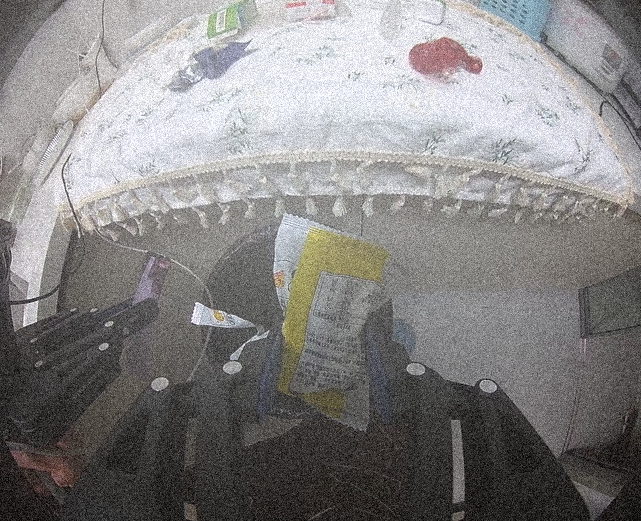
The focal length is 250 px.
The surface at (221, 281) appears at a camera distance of 36.2 cm.
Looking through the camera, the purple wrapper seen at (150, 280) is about 15.6 cm away.
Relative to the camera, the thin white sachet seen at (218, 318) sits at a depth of 14.6 cm.
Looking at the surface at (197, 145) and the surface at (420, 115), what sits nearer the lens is the surface at (420, 115).
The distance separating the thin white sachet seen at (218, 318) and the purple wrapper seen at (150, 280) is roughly 7.2 cm.
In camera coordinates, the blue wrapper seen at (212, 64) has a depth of 16.3 cm.
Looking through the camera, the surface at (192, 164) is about 17.5 cm away.
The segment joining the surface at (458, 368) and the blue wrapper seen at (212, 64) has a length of 108.2 cm.
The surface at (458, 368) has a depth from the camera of 80.4 cm.
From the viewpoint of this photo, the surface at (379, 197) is 23.5 cm away.
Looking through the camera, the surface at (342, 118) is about 14.5 cm away.
